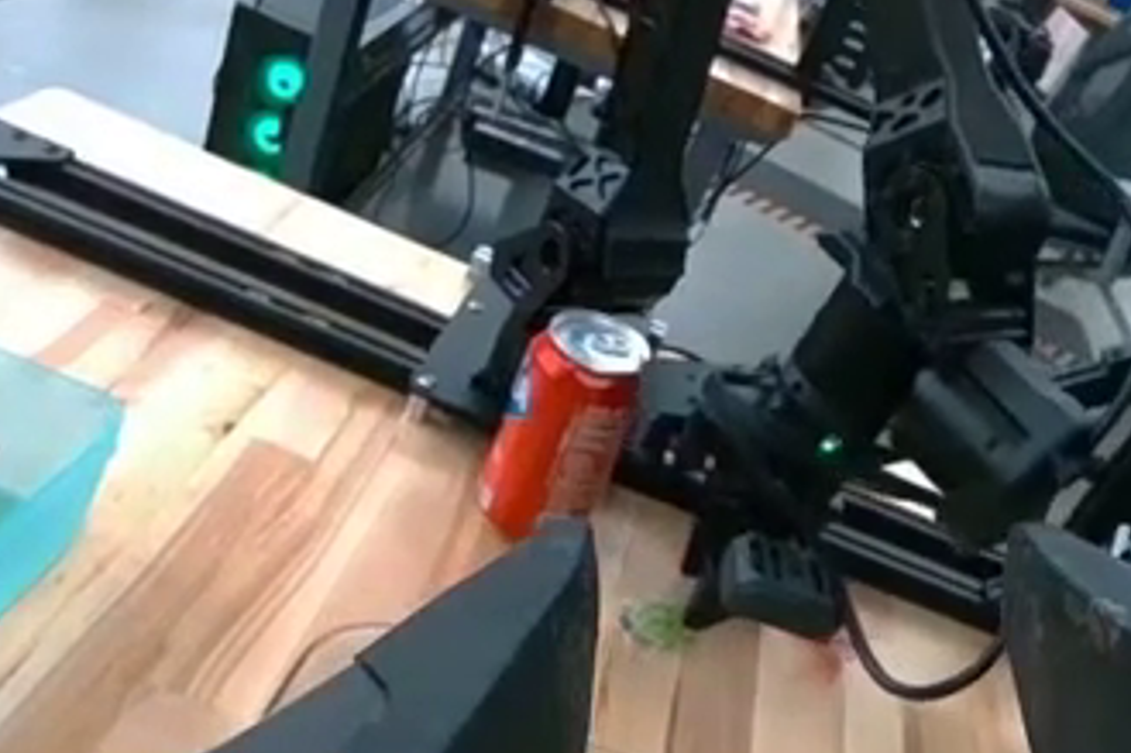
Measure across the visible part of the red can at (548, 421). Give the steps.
Physical span ≈ 6.2 cm
Edges: (508, 407), (619, 446)
Apparent span = √((619 − 508)² + (446 − 407)²) = 118 px
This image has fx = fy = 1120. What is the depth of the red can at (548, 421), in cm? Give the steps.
Distance = focal length × physical span / apparent span = 1120 × 6.2 / 118 = 58.8 cm
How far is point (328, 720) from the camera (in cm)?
6.6
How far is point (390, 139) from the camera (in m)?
2.470
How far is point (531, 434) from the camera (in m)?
0.585
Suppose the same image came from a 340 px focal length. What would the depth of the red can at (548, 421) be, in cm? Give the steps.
Distance = focal length × physical span / apparent span = 340 × 6.2 / 118 = 17.9 cm
